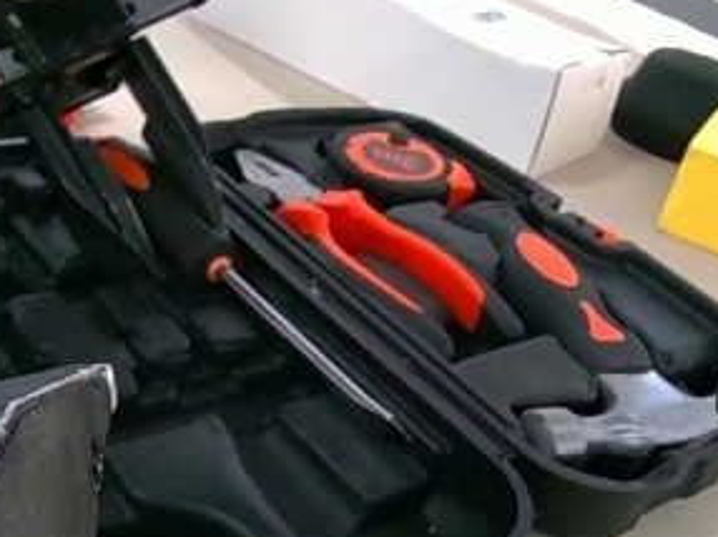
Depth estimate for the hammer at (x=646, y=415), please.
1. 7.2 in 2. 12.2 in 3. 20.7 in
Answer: 2
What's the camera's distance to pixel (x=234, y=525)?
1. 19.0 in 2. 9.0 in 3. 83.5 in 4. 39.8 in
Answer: 2
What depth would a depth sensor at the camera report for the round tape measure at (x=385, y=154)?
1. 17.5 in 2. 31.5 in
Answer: 1
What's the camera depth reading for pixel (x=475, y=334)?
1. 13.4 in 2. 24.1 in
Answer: 1
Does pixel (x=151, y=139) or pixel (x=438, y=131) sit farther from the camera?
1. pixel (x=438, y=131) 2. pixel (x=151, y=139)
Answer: 1
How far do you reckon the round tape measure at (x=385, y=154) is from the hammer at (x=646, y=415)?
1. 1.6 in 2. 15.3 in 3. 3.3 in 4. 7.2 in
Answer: 4
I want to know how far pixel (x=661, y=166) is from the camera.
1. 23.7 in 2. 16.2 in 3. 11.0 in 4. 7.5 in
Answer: 1
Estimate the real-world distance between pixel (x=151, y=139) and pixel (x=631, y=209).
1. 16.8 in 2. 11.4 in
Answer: 2
